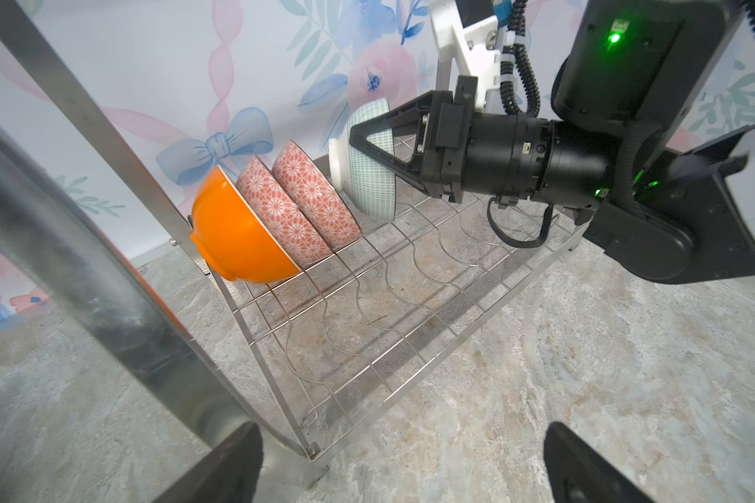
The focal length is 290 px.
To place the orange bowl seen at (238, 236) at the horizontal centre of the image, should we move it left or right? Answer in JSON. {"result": "right"}
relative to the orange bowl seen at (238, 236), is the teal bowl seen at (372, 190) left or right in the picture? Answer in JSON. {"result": "right"}
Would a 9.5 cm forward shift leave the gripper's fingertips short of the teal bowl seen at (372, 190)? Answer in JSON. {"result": true}
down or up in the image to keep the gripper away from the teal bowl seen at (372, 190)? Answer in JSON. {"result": "down"}
